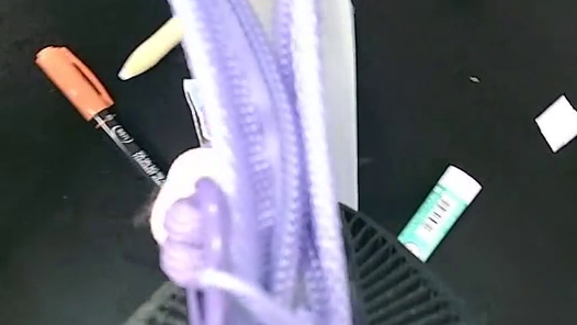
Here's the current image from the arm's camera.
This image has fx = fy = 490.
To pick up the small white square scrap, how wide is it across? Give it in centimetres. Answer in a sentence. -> The width across the small white square scrap works out to 2.4 cm.
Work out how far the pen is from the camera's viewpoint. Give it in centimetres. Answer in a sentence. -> Measured from the camera, the pen is 26.3 cm away.
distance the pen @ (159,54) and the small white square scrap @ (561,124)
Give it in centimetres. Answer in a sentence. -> Between the pen and the small white square scrap, the distance is 22.8 cm.
